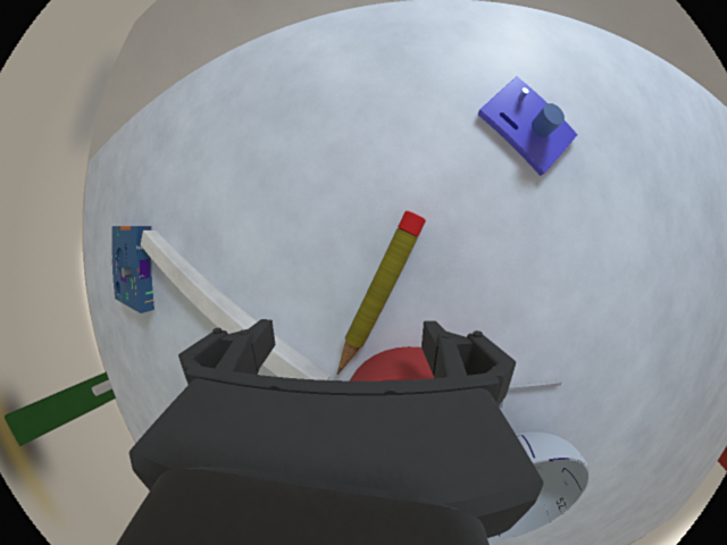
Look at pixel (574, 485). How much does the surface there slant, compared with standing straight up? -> 6°.
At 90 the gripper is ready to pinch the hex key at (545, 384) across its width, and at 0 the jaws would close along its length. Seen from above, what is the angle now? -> 2°.
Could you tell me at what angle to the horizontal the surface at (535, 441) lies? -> 76°.
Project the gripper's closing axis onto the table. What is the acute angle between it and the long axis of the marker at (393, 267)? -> 65°.
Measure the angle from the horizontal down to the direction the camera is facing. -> 74°.
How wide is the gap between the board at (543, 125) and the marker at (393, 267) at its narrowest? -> 3.4 inches.
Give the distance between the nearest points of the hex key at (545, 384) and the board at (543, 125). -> 6.2 inches.
